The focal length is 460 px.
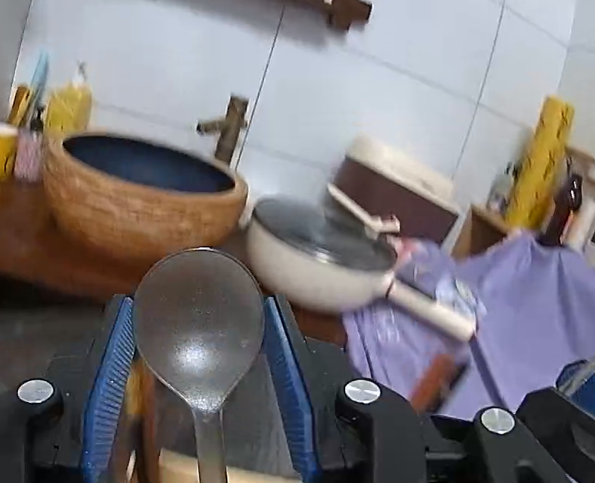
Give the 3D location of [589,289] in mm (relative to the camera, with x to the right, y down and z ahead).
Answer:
(640, 122, 851)

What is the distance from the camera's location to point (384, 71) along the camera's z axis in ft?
3.618

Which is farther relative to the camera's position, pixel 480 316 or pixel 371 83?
pixel 371 83

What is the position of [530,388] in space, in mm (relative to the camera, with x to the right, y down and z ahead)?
(452, 283, 767)

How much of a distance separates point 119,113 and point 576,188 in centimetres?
113.5

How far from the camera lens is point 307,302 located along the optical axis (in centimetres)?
79.5

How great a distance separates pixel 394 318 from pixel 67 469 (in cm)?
80.0

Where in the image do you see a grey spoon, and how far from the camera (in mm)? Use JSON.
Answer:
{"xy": [199, 320], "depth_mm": 125}

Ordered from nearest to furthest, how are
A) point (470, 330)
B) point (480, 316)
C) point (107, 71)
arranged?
point (470, 330)
point (480, 316)
point (107, 71)

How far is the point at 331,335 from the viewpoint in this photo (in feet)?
2.548

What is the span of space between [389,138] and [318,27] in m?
0.340

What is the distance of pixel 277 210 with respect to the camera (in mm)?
854

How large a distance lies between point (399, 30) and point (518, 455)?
1.171m

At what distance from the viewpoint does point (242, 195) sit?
0.808 m

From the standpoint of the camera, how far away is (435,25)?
1.084 meters

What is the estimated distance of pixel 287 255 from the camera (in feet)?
2.476

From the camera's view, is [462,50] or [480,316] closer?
[480,316]

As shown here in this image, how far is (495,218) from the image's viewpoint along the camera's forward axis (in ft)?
3.997
